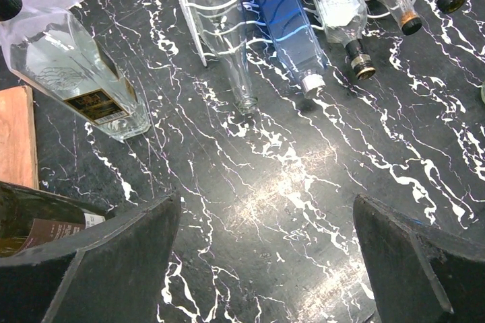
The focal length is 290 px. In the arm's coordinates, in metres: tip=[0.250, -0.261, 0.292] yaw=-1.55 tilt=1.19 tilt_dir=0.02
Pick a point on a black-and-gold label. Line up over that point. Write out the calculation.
Black-and-gold label: pixel (93, 103)
Going straight down, the gripper lands at: (265, 236)
Error right in the image ≈ -0.206 m
Error up in the image ≈ 0.143 m
Image right, in the arm's axes = (cos(yaw), sin(yaw)) = (cos(-1.55), sin(-1.55)) = (0.021, -1.000)
Image up, in the arm's axes = (-sin(yaw), cos(yaw)) = (1.000, 0.021)
Move = error right × image right + error up × image up = -0.206 × (0.021, -1.000) + 0.143 × (1.000, 0.021) = (0.139, 0.209) m
New position = tip + move = (0.250, -0.261) + (0.139, 0.209) = (0.389, -0.052) m
Distance to move = √(0.139² + 0.209²) = 0.251 m
Lined up already (within 0.02 m)? 0.251 ≥ 0.02, so no
